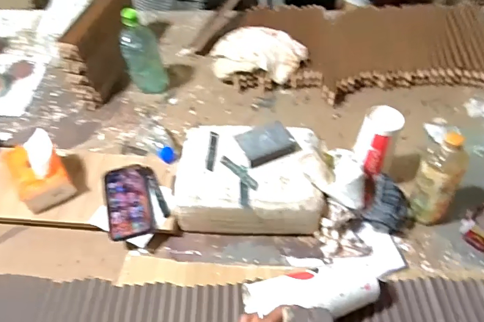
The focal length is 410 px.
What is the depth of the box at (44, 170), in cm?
78.5
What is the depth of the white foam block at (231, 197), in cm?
77.3
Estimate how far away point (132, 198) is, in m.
0.78
